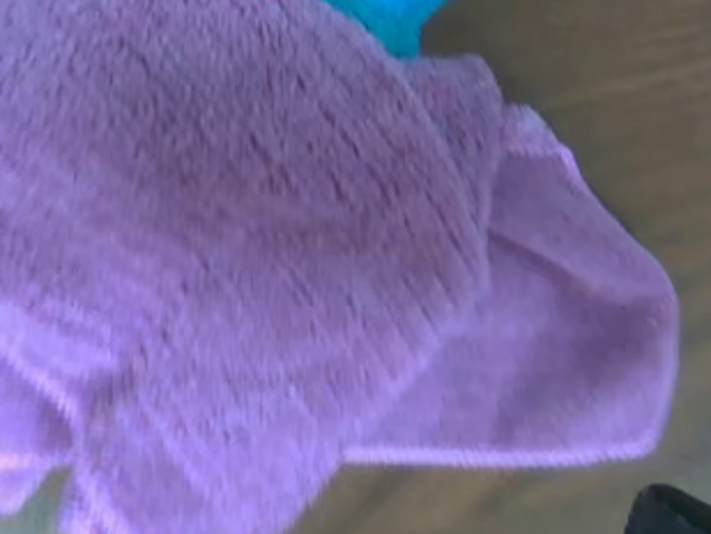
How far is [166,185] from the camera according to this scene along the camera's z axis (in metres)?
0.162

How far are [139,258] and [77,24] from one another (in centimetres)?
5.4

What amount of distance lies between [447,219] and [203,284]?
0.062 meters

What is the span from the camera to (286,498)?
20.3 centimetres

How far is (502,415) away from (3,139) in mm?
158

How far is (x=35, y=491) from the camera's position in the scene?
20.2 centimetres

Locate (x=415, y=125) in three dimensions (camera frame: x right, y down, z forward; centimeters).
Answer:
(1.3, -3.3, 17.7)

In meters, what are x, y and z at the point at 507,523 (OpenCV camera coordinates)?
(0.044, 0.076, 0.229)

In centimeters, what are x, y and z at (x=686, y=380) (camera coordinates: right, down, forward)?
(10.1, 3.5, 24.5)

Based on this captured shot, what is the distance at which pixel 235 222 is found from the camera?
0.171 metres

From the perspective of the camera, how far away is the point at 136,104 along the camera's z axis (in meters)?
0.154

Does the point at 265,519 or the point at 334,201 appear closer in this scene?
the point at 334,201

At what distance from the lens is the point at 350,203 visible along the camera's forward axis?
0.580 feet

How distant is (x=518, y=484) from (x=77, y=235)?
14.9 centimetres

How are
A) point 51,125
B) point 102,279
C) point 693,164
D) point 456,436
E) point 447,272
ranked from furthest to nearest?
point 693,164
point 456,436
point 447,272
point 102,279
point 51,125

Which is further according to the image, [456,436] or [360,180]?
[456,436]

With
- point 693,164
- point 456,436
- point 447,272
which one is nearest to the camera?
point 447,272

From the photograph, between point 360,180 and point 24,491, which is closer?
point 360,180

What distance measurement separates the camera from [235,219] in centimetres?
17.1

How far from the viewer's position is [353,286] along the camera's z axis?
186 millimetres

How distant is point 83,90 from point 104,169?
0.056 feet

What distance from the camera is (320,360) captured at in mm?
191
